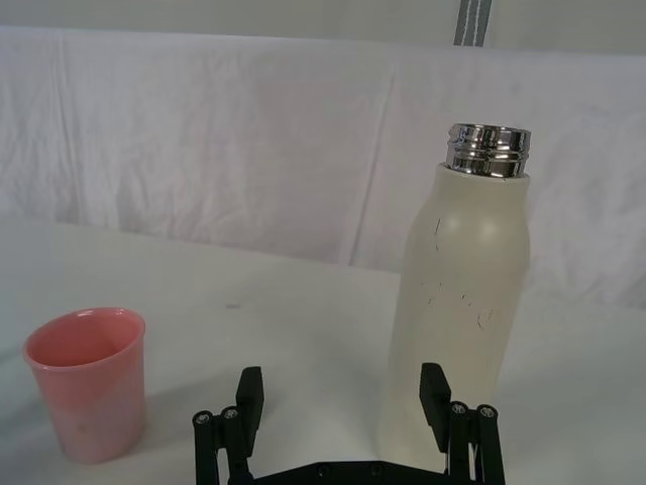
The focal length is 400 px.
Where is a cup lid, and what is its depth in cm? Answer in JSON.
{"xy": [89, 379], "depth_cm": 23.1}
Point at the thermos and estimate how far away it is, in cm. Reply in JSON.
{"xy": [459, 304], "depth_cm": 20.4}
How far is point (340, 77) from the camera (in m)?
0.561
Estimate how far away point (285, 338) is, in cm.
40.8
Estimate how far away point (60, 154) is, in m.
0.704
